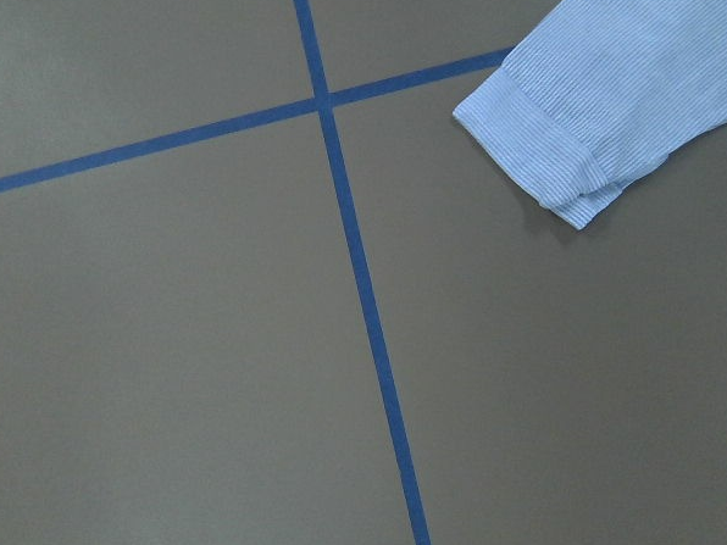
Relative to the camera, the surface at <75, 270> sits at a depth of 398 millimetres.
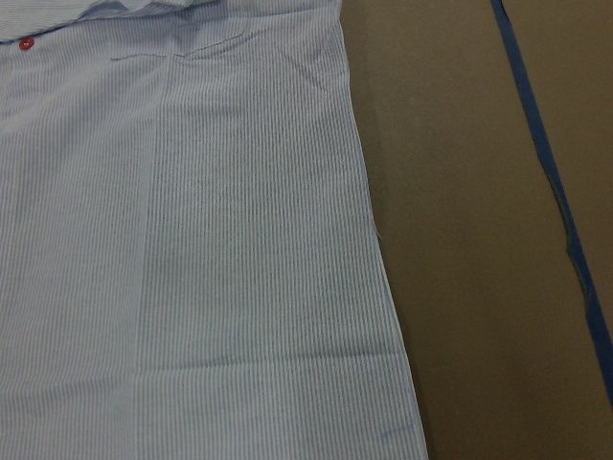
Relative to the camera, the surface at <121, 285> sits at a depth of 289 millimetres.
